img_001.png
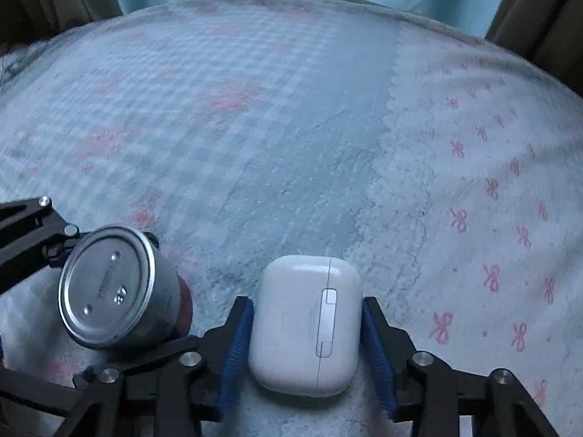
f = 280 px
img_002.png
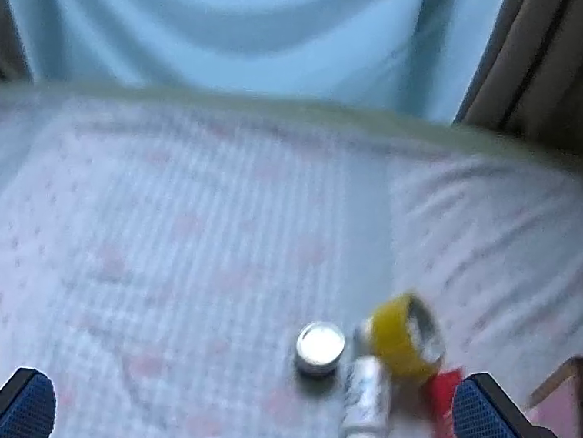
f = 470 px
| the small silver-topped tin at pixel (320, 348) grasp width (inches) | 2.0 |
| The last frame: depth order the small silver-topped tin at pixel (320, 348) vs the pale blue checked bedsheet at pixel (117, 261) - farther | pale blue checked bedsheet |
